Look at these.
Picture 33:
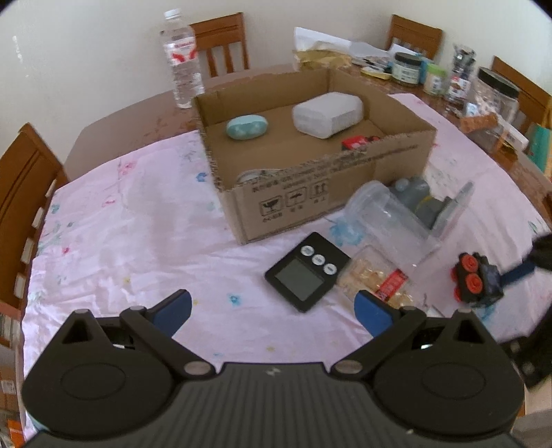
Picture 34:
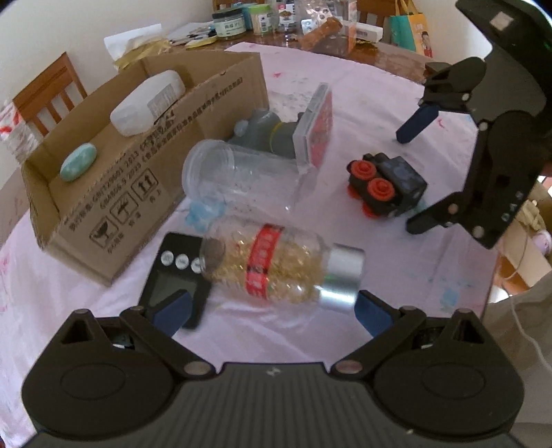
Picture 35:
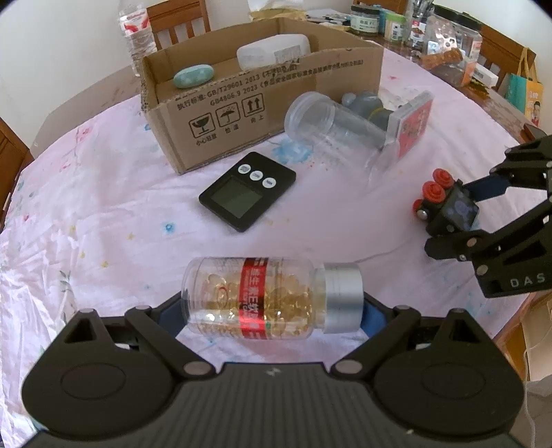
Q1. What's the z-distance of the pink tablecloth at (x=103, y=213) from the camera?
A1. 8.2 in

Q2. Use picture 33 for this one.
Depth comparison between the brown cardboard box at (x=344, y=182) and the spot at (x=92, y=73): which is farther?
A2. the spot at (x=92, y=73)

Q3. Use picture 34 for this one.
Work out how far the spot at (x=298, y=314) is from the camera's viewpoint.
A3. 6.2 in

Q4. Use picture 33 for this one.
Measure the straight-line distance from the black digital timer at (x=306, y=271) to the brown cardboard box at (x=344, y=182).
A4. 3.6 in

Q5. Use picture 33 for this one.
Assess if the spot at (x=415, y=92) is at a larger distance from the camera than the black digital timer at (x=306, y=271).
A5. yes

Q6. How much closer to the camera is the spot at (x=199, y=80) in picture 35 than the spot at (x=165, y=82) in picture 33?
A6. 29.1 in

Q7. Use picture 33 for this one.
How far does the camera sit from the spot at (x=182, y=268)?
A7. 9.4 in

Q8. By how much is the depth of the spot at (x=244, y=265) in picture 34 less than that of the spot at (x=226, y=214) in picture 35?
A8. 2.0 in

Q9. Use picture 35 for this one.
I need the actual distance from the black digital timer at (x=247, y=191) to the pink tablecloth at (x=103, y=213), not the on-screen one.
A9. 5.6 in

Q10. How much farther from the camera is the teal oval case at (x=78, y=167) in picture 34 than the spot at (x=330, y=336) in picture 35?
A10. 3.8 in

